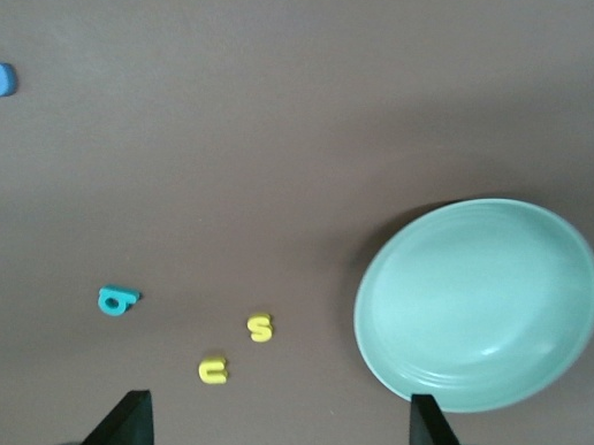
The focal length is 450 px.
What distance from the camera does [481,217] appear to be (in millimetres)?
346

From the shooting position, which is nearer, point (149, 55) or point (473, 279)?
point (149, 55)

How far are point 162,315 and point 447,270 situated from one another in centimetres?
25.0

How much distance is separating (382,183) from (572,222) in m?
0.16

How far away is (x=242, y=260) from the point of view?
37.5cm

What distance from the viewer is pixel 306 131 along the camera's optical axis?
339mm

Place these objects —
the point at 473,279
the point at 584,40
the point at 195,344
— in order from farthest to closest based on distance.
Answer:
the point at 195,344 → the point at 473,279 → the point at 584,40

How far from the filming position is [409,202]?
1.155 feet

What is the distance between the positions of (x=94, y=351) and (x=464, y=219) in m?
0.35

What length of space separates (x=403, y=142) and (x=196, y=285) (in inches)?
8.22

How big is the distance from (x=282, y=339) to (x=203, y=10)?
271mm

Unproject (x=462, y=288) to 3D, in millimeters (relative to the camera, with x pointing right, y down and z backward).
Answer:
(141, 56, -371)

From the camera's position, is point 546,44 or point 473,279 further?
point 473,279

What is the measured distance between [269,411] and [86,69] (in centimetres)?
33.4

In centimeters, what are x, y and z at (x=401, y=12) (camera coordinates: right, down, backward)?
(7.2, -14.5, -31.0)

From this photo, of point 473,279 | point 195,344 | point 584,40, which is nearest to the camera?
point 584,40

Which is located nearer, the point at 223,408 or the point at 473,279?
the point at 473,279

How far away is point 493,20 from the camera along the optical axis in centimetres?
30.8

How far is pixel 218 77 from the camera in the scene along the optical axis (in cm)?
33.0

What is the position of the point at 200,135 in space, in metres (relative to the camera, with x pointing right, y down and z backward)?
(-0.073, -0.066, -0.344)

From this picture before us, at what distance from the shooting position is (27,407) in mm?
437

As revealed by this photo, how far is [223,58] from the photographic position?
32.5 centimetres

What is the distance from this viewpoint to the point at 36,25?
1.068ft
